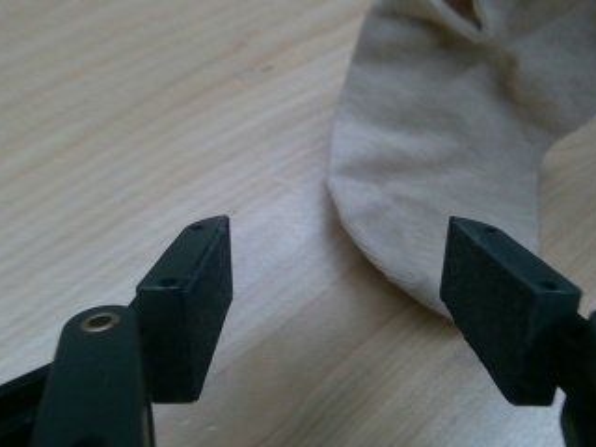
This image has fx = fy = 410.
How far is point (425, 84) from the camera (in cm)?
15.0
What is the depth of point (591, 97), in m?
0.141
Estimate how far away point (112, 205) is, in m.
0.148
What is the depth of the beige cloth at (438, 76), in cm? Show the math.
Physical span ≈ 7.9 cm
Edges: (364, 28), (547, 146)
Span in the image = √((547 - 364)² + (146 - 28)²) = 218 px
Distance = focal length × physical span / span in the image = 410 × 7.9 / 218 = 14.9 cm
